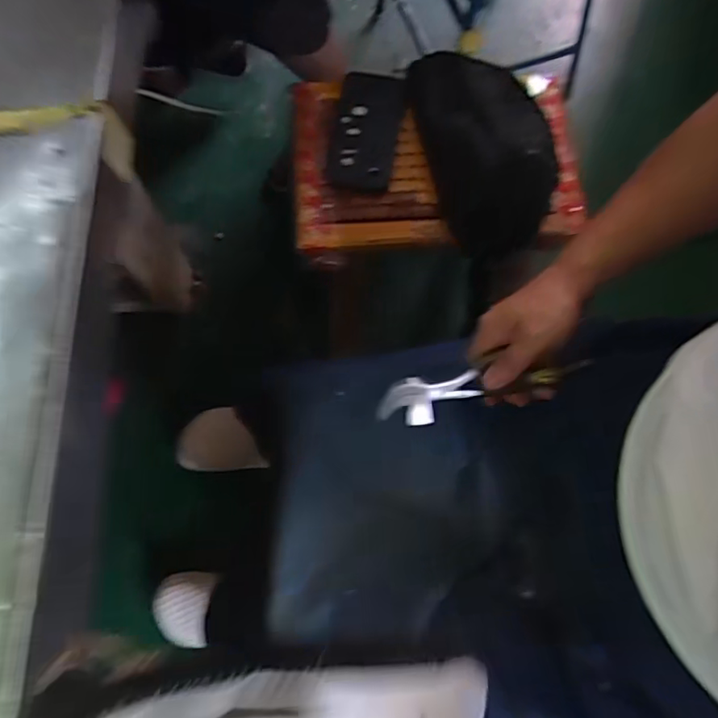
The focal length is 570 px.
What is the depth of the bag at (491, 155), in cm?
72.0
